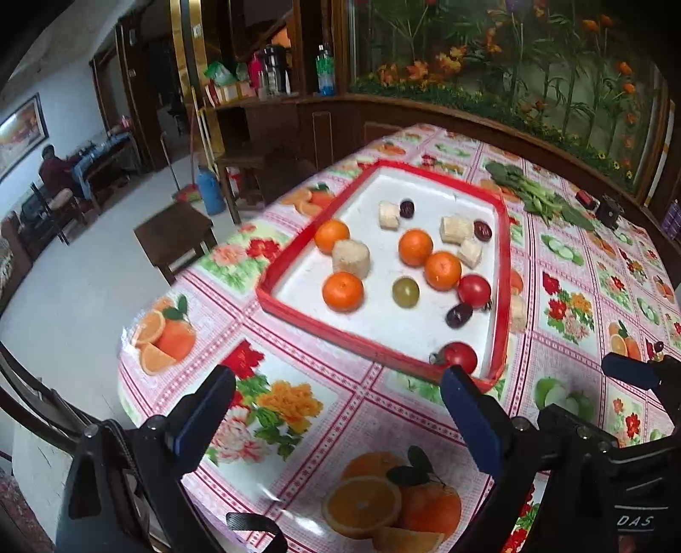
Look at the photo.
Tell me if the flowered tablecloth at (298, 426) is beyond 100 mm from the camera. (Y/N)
Y

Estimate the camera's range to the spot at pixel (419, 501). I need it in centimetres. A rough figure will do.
Approx. 12 cm

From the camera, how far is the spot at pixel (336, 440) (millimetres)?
Approx. 154 mm

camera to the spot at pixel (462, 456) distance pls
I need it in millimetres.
Approx. 142 mm

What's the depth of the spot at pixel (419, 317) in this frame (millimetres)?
Approx. 217 mm

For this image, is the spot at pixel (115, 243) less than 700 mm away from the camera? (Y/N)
N

